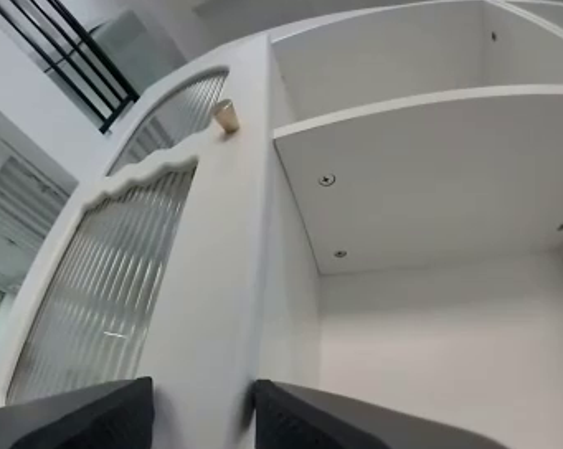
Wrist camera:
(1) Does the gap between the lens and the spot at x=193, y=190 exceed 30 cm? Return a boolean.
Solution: false
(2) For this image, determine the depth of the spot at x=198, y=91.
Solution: 31.4 cm
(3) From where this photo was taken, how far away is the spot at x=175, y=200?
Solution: 19.7 cm
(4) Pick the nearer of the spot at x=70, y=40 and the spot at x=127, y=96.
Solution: the spot at x=70, y=40
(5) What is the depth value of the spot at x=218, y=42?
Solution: 385.9 cm
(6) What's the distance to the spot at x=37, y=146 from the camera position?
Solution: 96.7 cm
